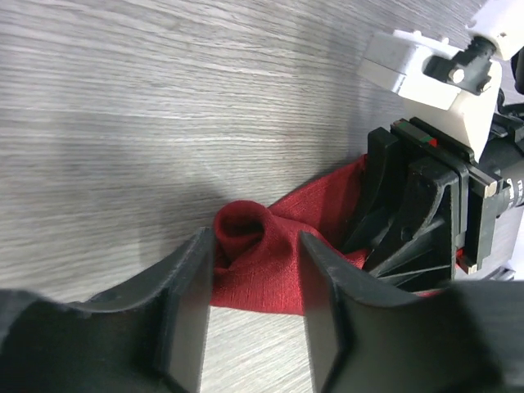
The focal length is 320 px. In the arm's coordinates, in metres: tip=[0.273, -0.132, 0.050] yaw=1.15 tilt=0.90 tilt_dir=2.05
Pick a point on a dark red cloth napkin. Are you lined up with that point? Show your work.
Dark red cloth napkin: pixel (257, 237)
Where the gripper would land if lowered vertically: (221, 223)
Error right in the picture: about 0.013 m
Error up in the picture: about -0.007 m
Picture right, in the arm's axes = (cos(yaw), sin(yaw)) = (cos(1.15), sin(1.15)) = (0.408, 0.913)
Picture up, in the arm's axes = (-sin(yaw), cos(yaw)) = (-0.913, 0.408)
Move = error right * picture right + error up * picture up = 0.013 * (0.408, 0.913) + (-0.007) * (-0.913, 0.408) = (0.012, 0.009) m
Target = tip + move = (0.273, -0.132) + (0.012, 0.009) = (0.285, -0.123) m
Distance to move = sqrt(0.012^2 + 0.009^2) = 0.015 m
Lined up (within 0.02 m)? 0.015 < 0.02, so yes
